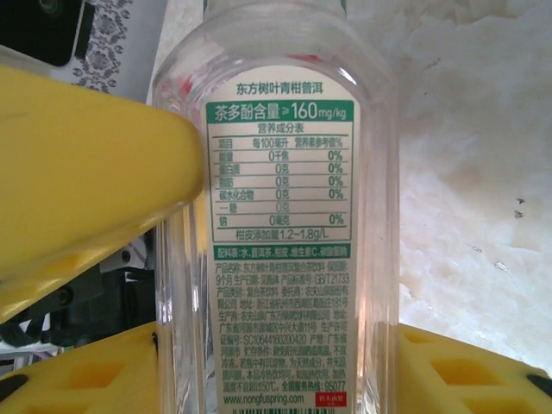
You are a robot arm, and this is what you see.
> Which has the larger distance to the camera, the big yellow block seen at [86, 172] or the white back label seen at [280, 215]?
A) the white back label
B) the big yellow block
A
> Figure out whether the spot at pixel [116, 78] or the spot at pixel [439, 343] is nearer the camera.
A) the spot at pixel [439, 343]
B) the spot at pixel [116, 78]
A
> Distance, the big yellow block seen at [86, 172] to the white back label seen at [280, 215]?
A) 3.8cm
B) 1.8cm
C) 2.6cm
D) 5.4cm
A
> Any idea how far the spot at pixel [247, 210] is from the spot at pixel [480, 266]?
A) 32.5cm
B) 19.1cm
B
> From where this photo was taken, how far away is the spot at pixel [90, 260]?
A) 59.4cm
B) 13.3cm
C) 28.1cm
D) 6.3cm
D
